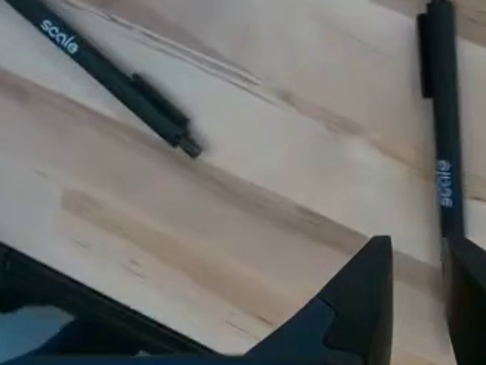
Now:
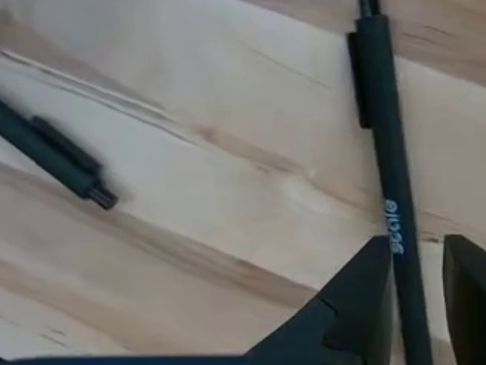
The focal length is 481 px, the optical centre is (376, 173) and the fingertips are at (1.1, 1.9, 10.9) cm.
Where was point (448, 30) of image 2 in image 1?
out of view
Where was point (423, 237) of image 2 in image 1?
[467, 194]
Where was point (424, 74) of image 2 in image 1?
[480, 54]
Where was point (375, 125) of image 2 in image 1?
[435, 96]
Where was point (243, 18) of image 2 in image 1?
out of view
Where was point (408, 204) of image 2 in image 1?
[458, 164]
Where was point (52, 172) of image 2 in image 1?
[148, 123]
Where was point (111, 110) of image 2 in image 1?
[204, 72]
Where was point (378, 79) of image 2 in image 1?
[441, 56]
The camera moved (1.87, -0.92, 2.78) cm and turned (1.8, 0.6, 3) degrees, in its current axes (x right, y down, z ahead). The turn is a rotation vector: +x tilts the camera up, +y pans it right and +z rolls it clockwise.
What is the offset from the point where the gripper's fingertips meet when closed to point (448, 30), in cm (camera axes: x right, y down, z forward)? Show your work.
Same point in image 1: out of view, so can't triangulate
Estimated depth ≈ 14.7 cm
Right of the camera = (x - centre x) × depth / focal length = (448 - 376) × 14.7 / 481 = 2.2 cm
Down from the camera = (y - centre y) × depth / focal length = (30 - 173) × 14.7 / 481 = -4.4 cm
From the fingertips = (right, down, depth) - fingertips = (2.2, -4.4, 14.7) - (1.1, 1.9, 10.9) = (1.1, -6.3, 3.8) cm
Between the fingers? no
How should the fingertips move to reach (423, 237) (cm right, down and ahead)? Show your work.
Same point in image 1: (467, 194)
Lens distortion: small
Without the rotation = (467, 194) rotated by (-1.8, -0.6, -3) degrees = (463, 204)
Parallax in x = 463 - 423 = 40 px
Pixels from centre = 463 - 376 = 87 px
Depth = (focal length × move right - pixels from centre × move ahead) / parallax = (481 × 1.87 - 87 × 2.78) / 40 = (899.47 - 241.86) / 40 = 657.61 / 40 = 16.4 cm
Right of the camera = (x - centre x) × depth / focal length = (423 - 376) × 16.4 / 481 = 1.6 cm
Down from the camera = (y - centre y) × depth / focal length = (237 - 173) × 16.4 / 481 = 2.2 cm
From the fingertips = (right, down, depth) - fingertips = (1.6, 2.2, 16.4) - (1.1, 1.9, 10.9) = (0.5, 0.3, 5.5) cm
Between the fingers? no
